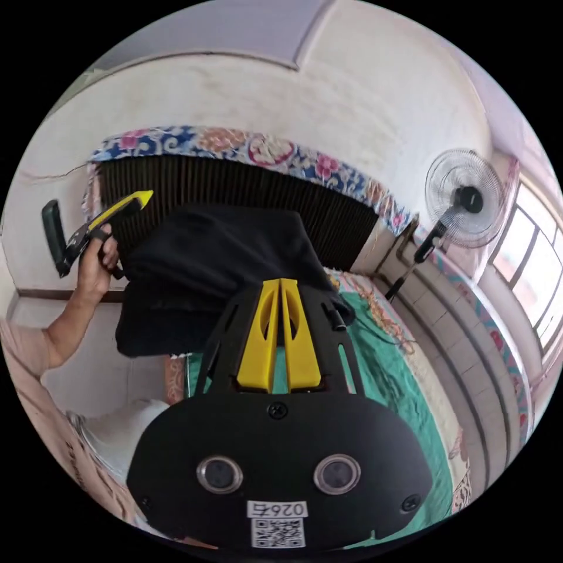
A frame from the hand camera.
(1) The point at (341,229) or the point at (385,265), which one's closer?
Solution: The point at (341,229).
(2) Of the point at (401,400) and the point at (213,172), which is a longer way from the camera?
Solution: The point at (213,172).
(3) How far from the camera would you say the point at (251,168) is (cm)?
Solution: ~55.3 centimeters.
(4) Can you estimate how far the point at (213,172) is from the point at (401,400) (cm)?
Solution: ~110.3 centimeters.
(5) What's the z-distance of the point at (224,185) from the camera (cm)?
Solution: ~56.9 centimeters.
